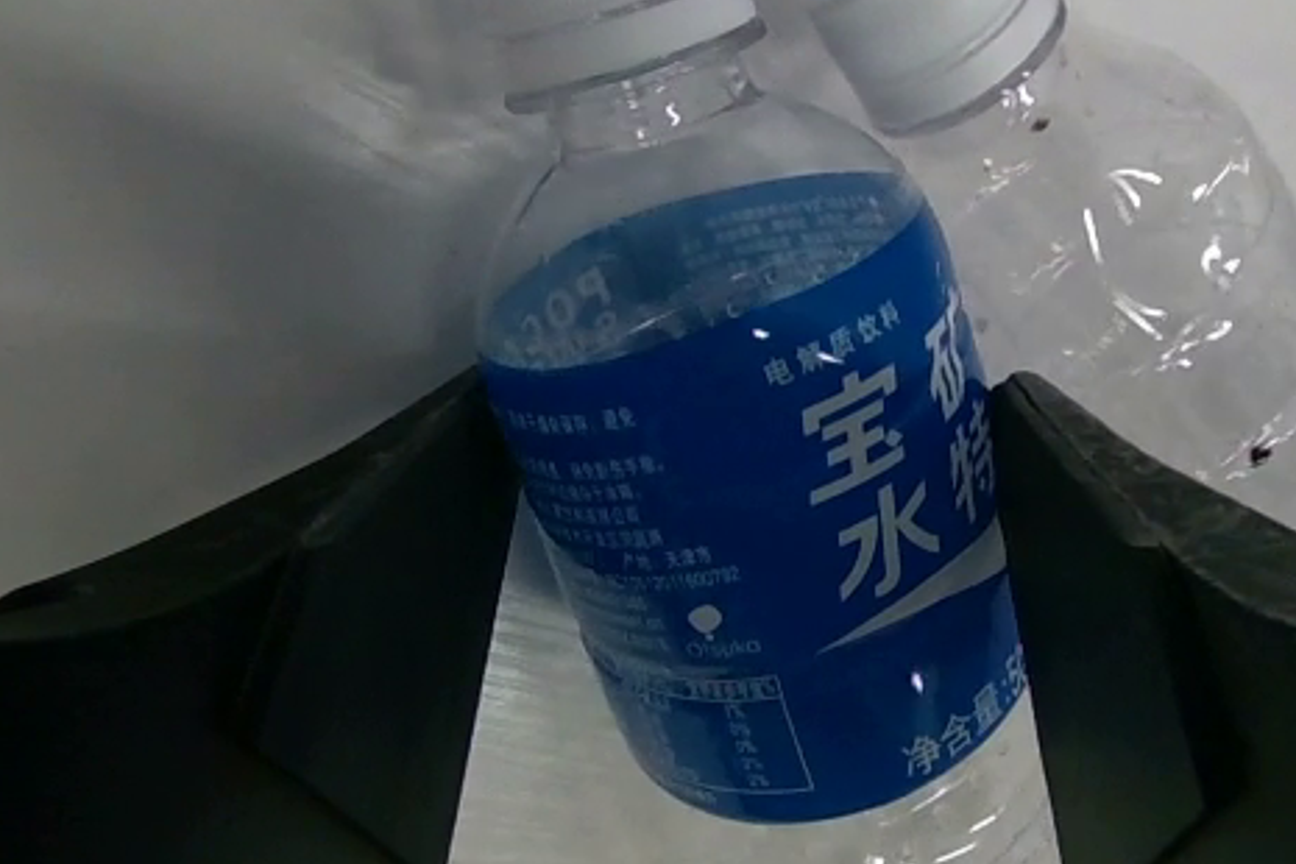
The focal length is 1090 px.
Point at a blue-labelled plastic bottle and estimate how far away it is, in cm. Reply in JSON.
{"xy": [734, 380], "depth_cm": 11.0}
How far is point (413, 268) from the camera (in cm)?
15.2
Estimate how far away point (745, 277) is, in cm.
11.3
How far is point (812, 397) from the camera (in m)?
0.11
